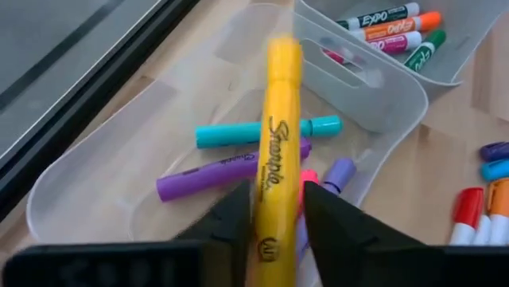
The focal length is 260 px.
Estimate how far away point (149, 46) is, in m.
0.249
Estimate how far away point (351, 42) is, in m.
0.187
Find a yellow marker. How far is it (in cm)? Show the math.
Pixel: (278, 119)
Edges: (259, 160), (299, 161)
Span in pixels = √((299 − 259)² + (161 − 160)²) = 40 px
Real span ≈ 1.7 cm
Distance = focal length × real span ÷ span in pixels = 260 × 1.7 ÷ 40 = 11.1 cm
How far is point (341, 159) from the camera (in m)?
0.201
